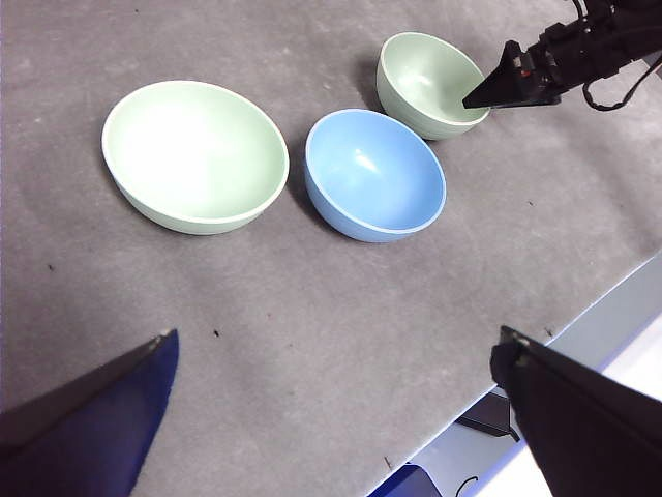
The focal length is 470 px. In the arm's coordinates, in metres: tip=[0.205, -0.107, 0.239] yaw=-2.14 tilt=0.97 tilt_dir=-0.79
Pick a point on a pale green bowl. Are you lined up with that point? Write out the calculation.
Pale green bowl: at (193, 154)
Going straight down, the gripper lands at: (233, 479)
Gap right in the picture ≈ -0.067 m
Gap up in the picture ≈ 0.253 m
Picture right, in the arm's axes = (cos(yaw), sin(yaw)) = (cos(-2.14), sin(-2.14)) = (-0.539, -0.842)
Picture up, in the arm's axes = (-sin(yaw), cos(yaw)) = (0.842, -0.539)
Move = gap right × picture right + gap up × picture up = -0.067 × (-0.539, -0.842) + 0.253 × (0.842, -0.539) = (0.249, -0.080) m
Target = tip + move = (0.205, -0.107) + (0.249, -0.080) = (0.454, -0.187) m
Distance to move = √(0.249² + (-0.080)²) = 0.262 m
Lined up (within 0.02 m)? 0.262 ≥ 0.02, so no
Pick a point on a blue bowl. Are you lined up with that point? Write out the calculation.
Blue bowl: at (375, 183)
Going straight down, the gripper lands at: (233, 479)
Gap right in the picture ≈ 0.107 m
Gap up in the picture ≈ 0.268 m
Picture right, in the arm's axes = (cos(yaw), sin(yaw)) = (cos(-2.14), sin(-2.14)) = (-0.539, -0.842)
Picture up, in the arm's axes = (-sin(yaw), cos(yaw)) = (0.842, -0.539)
Move = gap right × picture right + gap up × picture up = 0.107 × (-0.539, -0.842) + 0.268 × (0.842, -0.539) = (0.168, -0.235) m
Target = tip + move = (0.205, -0.107) + (0.168, -0.235) = (0.373, -0.342) m
Distance to move = √(0.168² + (-0.235)²) = 0.289 m
Lined up (within 0.02 m)? 0.289 ≥ 0.02, so no
